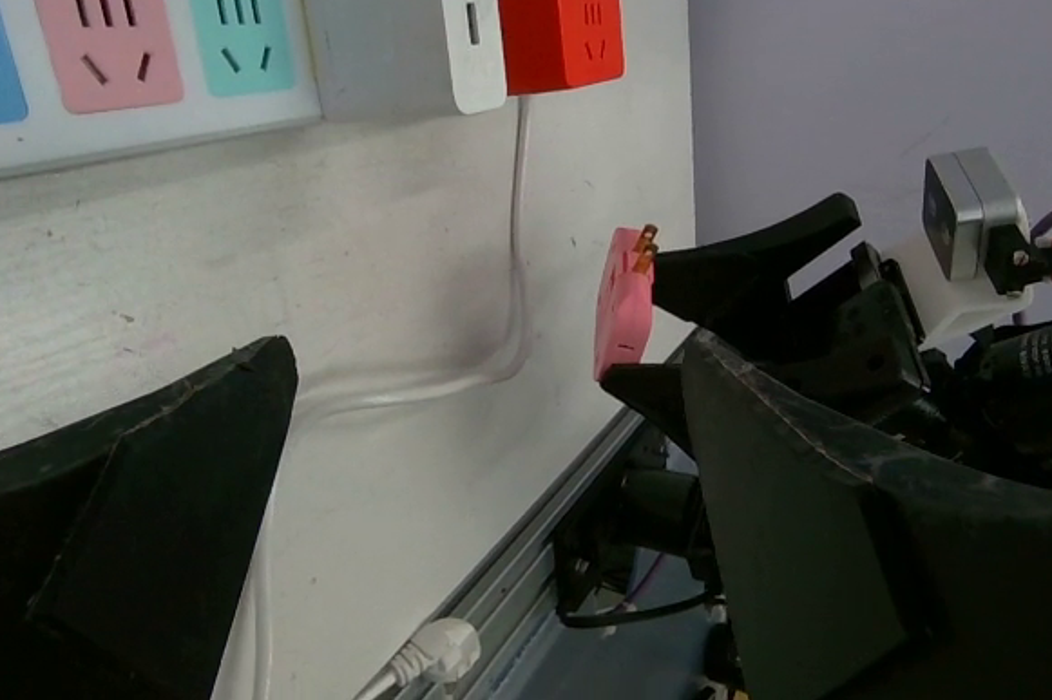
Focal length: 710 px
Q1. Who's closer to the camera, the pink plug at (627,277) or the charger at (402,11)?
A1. charger

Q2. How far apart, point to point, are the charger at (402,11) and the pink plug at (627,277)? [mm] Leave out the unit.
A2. 151

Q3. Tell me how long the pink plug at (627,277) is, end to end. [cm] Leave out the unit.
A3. 6.3

